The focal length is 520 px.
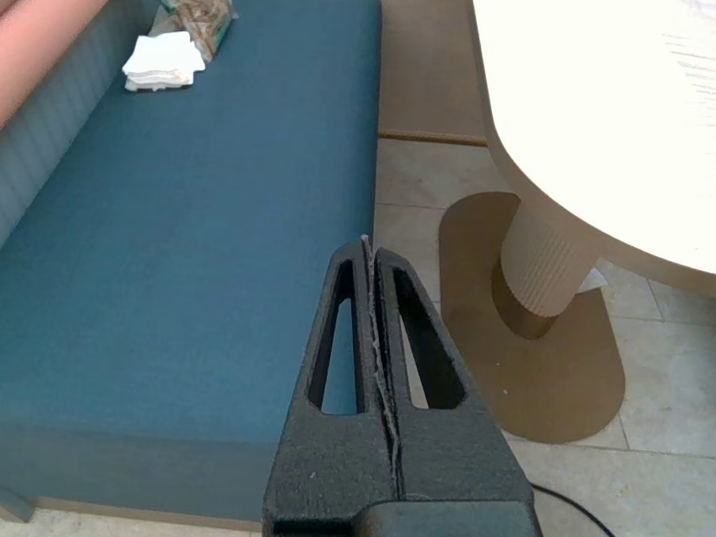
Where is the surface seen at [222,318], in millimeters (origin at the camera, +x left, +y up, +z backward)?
(162, -59, -608)

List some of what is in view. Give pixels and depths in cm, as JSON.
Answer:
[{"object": "blue bench seat", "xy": [168, 249], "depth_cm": 67.3}]

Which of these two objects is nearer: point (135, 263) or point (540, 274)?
point (135, 263)

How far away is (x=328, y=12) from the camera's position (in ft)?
3.800

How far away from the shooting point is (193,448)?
0.539 meters

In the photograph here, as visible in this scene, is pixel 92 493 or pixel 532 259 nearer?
pixel 92 493

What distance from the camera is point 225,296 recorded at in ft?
2.060

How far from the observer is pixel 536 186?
0.378m

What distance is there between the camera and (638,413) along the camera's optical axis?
3.582 feet

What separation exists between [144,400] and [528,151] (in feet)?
1.447

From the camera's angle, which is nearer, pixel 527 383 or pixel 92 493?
pixel 92 493

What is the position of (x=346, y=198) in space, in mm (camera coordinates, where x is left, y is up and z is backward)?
(18, 104, -767)

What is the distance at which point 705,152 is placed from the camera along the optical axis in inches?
16.49

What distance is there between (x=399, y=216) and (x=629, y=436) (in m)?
0.728

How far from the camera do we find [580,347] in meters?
1.178

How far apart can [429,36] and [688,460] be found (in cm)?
114.0

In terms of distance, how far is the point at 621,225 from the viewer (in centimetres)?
35.7

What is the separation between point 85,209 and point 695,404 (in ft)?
3.956
